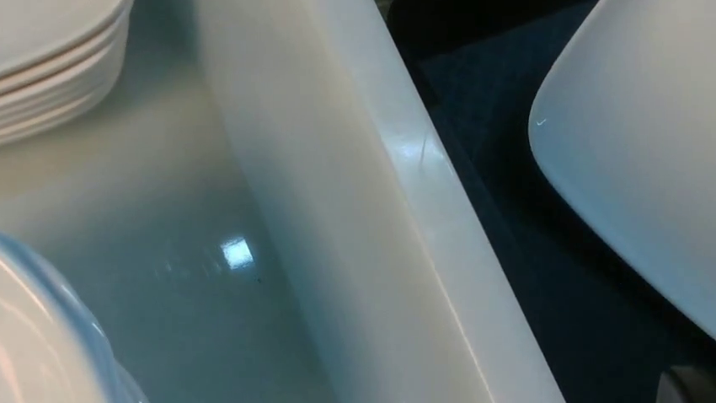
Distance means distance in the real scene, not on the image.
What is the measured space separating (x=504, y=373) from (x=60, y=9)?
0.200m

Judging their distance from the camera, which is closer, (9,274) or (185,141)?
(9,274)

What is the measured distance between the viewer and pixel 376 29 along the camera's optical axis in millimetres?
217

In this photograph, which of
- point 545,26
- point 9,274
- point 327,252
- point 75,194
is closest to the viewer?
point 9,274

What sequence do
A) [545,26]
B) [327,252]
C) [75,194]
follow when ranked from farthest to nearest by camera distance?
[545,26] > [75,194] > [327,252]

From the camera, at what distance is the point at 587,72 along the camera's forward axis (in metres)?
0.394

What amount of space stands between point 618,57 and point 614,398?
17.6 centimetres

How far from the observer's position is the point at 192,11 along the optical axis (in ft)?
1.084

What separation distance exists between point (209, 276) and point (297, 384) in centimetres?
5.9

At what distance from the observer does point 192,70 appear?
35.6 centimetres

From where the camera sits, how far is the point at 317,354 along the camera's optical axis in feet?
1.073

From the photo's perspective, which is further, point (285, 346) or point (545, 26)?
point (545, 26)

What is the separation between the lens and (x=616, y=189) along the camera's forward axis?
1.218 ft

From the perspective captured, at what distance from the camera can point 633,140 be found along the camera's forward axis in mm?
385

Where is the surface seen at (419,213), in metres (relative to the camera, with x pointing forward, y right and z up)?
(0.201, 0.016, -0.003)

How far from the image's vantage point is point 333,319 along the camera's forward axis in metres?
0.301

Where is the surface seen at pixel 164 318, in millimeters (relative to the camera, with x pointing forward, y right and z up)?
(323, -80, -49)

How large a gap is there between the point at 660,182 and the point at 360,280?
20.0 cm

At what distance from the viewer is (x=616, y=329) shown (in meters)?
0.356

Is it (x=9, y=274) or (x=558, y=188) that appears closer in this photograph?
(x=9, y=274)

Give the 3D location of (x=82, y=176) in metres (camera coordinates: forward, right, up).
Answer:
(0.335, -0.116, 0.010)

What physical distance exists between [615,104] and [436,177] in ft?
0.726

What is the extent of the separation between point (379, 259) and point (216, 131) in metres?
0.146
